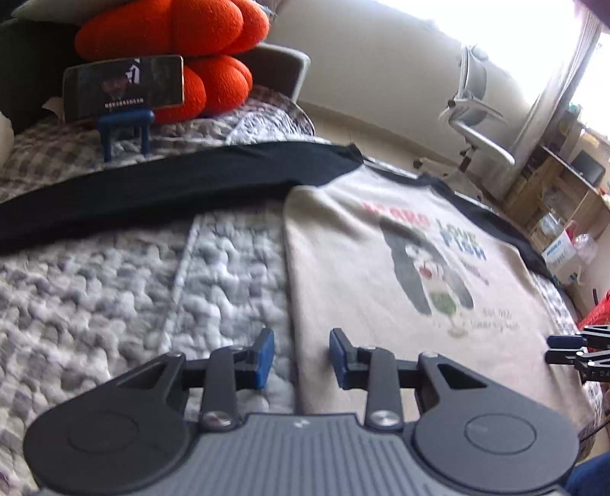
What's the distance to the spot at pixel <257, 274> from the camera position? Use a full sentence.
=> The estimated depth of the spot at pixel <257, 274> from the camera is 0.205 metres.
How far away does the spot at pixel <146, 454> sit from the point where this was shot? Use a full sentence.
=> The spot at pixel <146, 454> is at a depth of 0.044 metres.
Is it the case that the spot at pixel <504, 447> lies farther from the camera than the spot at pixel <328, 135>?
=> No.
How far into the scene is the spot at pixel <172, 95>, counting from the camera? Use a full sentence.
=> From the lens, the spot at pixel <172, 95> is about 0.294 metres away.
Can you tell me whether the spot at pixel <323, 392> or the spot at pixel <517, 435> is closer to the camera? Use a full sentence.
=> In the depth comparison of the spot at pixel <323, 392> and the spot at pixel <517, 435>, the closer one is the spot at pixel <517, 435>.
What is the distance between the spot at pixel <323, 392> and the spot at pixel <172, 95>, measured point to point? Use a full sentence.
=> The spot at pixel <323, 392> and the spot at pixel <172, 95> sit about 0.374 metres from each other.
